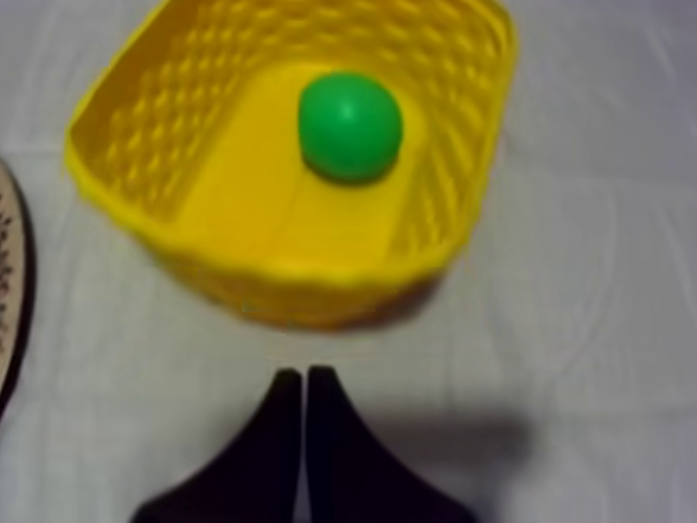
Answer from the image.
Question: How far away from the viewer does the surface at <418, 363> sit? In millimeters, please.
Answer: Approximately 284mm.

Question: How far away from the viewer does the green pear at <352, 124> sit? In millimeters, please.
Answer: Approximately 291mm.

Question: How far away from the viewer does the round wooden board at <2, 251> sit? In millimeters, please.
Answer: Approximately 279mm.

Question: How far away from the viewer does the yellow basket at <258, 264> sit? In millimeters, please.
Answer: Approximately 185mm.

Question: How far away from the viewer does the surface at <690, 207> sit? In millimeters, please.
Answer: Approximately 340mm.

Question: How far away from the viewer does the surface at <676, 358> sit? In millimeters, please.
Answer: Approximately 292mm.

